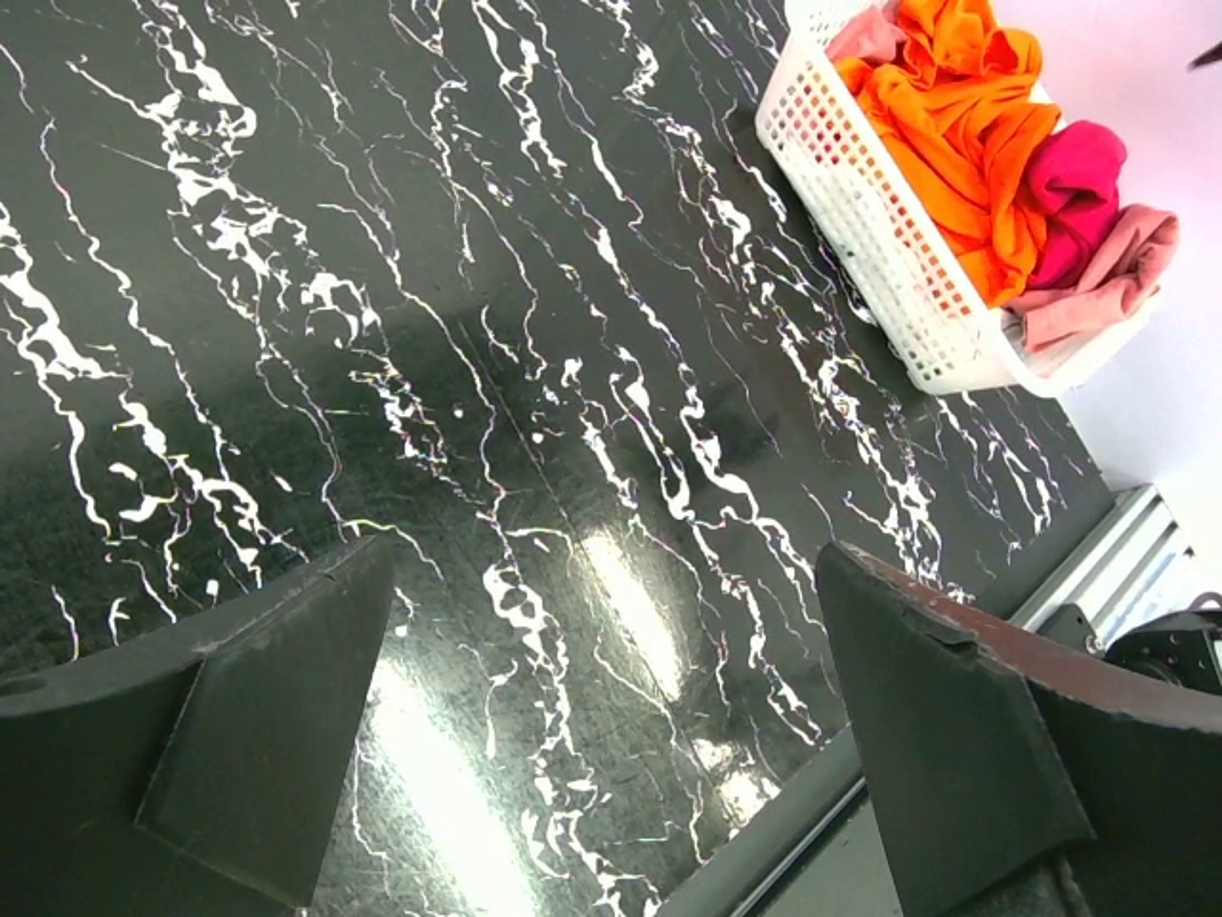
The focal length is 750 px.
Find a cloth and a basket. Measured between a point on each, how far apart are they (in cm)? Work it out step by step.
Cloth: pixel (1117, 281), depth ~ 54.3 cm
Basket: pixel (957, 344), depth ~ 55.2 cm
Offset in the image plane ~ 12.4 cm
Depth offset = 55.2 - 54.3 = 0.9 cm
Total distance = sqrt(offset in the image plane**2 + depth offset**2) = sqrt(12.4**2 + 0.9**2) = 12.4 cm
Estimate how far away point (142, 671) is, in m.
0.079
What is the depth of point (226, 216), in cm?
40.2
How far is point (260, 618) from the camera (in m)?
0.098
